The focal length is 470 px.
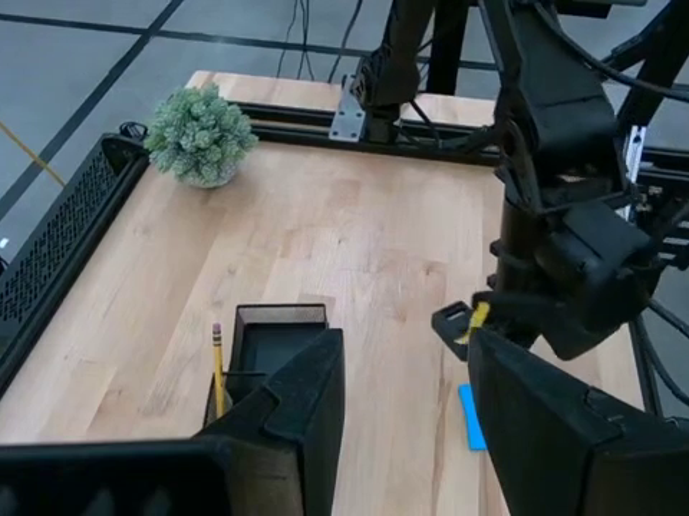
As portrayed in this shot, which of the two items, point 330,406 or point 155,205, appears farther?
point 155,205

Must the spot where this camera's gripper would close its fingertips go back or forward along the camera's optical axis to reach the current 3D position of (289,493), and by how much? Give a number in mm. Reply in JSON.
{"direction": "back", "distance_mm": 54}

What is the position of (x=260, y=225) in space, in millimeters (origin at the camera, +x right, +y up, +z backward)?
(-122, 47, -688)

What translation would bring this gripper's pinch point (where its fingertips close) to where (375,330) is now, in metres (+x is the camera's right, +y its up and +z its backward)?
(0.024, -0.071, -0.472)

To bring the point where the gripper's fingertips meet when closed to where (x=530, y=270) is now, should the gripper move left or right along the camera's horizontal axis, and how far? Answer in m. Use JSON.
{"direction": "right", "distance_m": 0.137}

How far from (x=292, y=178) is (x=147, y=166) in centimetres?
23.6

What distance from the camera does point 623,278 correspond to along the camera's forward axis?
0.945ft

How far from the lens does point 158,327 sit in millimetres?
588

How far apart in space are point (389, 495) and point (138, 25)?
299.8 cm

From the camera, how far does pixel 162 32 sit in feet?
8.661

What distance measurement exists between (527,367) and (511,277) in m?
0.330

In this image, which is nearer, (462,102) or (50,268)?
(50,268)

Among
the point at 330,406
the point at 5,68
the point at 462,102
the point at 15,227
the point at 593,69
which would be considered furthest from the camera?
the point at 5,68

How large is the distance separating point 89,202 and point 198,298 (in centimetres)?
35.1

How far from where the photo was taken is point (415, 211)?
0.699 metres

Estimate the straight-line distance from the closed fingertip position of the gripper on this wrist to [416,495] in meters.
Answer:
0.424

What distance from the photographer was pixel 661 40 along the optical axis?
0.557 meters

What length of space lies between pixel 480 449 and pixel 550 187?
30.1 cm

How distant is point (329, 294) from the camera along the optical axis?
614 millimetres

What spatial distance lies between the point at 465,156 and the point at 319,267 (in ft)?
1.032

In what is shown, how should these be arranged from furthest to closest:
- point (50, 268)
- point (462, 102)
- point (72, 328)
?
point (462, 102), point (50, 268), point (72, 328)

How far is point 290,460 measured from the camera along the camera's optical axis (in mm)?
56

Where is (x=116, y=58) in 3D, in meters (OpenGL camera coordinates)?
(-1.197, 1.057, -2.500)

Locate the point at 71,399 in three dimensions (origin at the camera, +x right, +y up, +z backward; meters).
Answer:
(-0.309, -0.160, -0.534)

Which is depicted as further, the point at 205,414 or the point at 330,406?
the point at 205,414

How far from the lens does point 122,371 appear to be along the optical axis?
1.814 feet

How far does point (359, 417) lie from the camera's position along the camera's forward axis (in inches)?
20.26
